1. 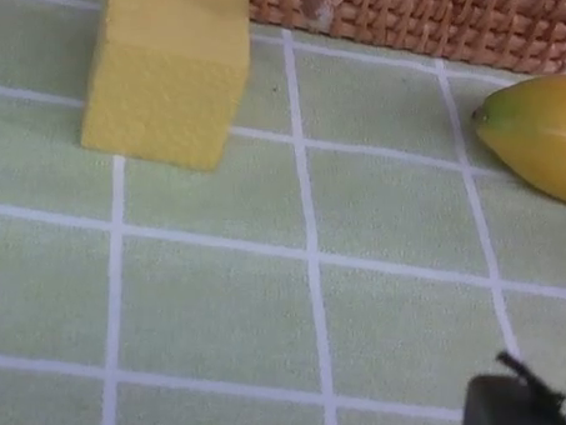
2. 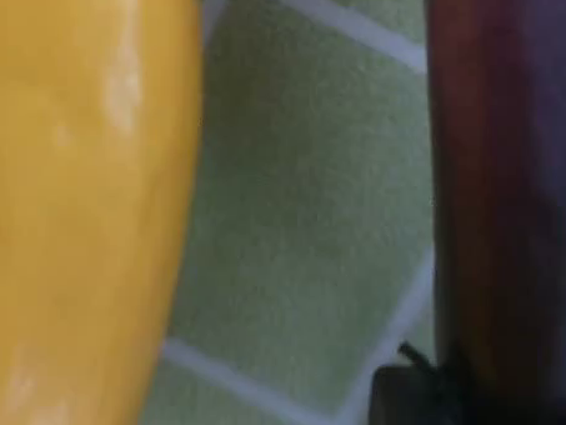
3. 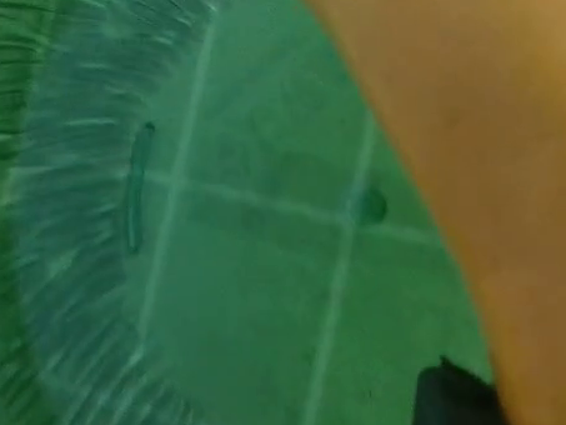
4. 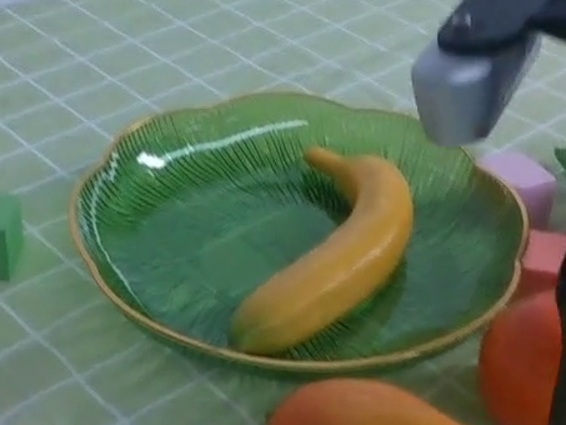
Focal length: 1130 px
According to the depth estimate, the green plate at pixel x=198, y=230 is 0.66 meters from the camera.
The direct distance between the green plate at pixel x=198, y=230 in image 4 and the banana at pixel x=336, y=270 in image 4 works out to 0.12 meters.
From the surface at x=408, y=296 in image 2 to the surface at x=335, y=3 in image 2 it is 0.04 meters.
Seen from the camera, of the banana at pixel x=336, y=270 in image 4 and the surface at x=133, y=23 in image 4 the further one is the surface at x=133, y=23 in image 4.
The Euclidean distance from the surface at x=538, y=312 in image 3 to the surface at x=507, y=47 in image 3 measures 0.02 meters.
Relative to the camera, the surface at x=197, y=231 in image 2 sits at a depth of 0.14 meters.
